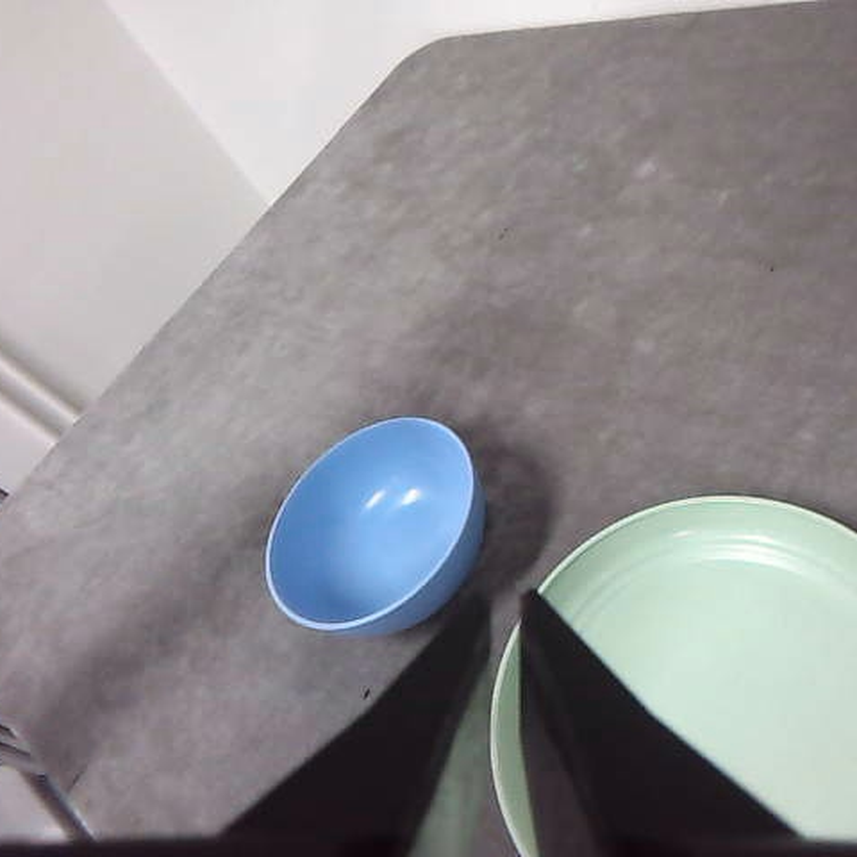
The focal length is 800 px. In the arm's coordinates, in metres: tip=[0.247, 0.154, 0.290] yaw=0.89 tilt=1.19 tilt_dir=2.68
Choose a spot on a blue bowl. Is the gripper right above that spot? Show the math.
Blue bowl: at (375, 522)
Spot straight below the gripper: below the image
Offset right in the image ≈ -0.211 m
Offset up in the image ≈ 0.248 m
Image right, in the arm's axes = (cos(yaw), sin(yaw)) = (cos(0.89), sin(0.89)) = (0.629, 0.777)
Image up, in the arm's axes = (-sin(yaw), cos(yaw)) = (-0.777, 0.629)
Move = offset right × image right + offset up × image up = -0.211 × (0.629, 0.777) + 0.248 × (-0.777, 0.629) = (-0.325, -0.008) m
Goal = tip + move = (0.247, 0.154) + (-0.325, -0.008) = (-0.078, 0.146) m
Distance to move = √((-0.325)² + (-0.008)²) = 0.325 m
Lined up (within 0.02 m)? 0.325 ≥ 0.02, so no
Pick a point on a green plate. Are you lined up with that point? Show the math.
Green plate: at (756, 663)
Spot straight below the gripper: below the image
Offset right in the image ≈ -0.001 m
Offset up in the image ≈ 0.112 m
Image right, in the arm's axes = (cos(yaw), sin(yaw)) = (cos(0.89), sin(0.89)) = (0.629, 0.777)
Image up, in the arm's axes = (-sin(yaw), cos(yaw)) = (-0.777, 0.629)
Move = offset right × image right + offset up × image up = -0.001 × (0.629, 0.777) + 0.112 × (-0.777, 0.629) = (-0.088, 0.070) m
Goal = tip + move = (0.247, 0.154) + (-0.088, 0.070) = (0.159, 0.224) m
Distance to move = √((-0.088)² + 0.070²) = 0.112 m
Lined up (within 0.02 m)? 0.112 ≥ 0.02, so no
